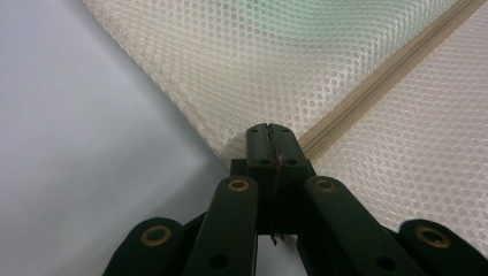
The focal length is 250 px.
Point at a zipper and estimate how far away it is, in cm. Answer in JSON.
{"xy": [367, 96], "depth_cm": 12.8}
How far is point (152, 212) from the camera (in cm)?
10.2
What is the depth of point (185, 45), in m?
0.134
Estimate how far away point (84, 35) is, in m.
0.127
